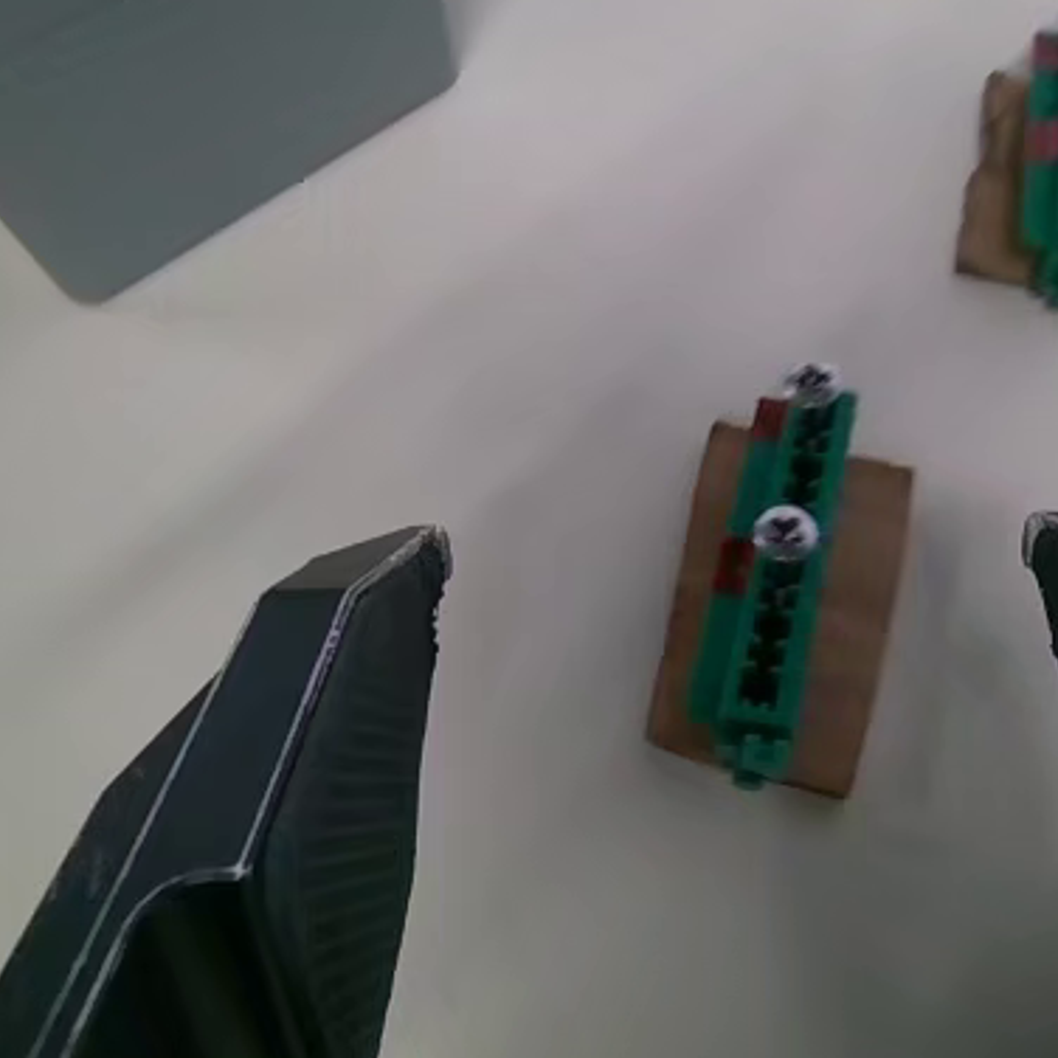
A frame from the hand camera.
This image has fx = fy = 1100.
### Check the length of the green terminal block at pixel column 749, row 682. Roughly is fine.
about 2in

### Tell me the distance from the viewpoint to the grey box. Roughly is fine.
about 5in

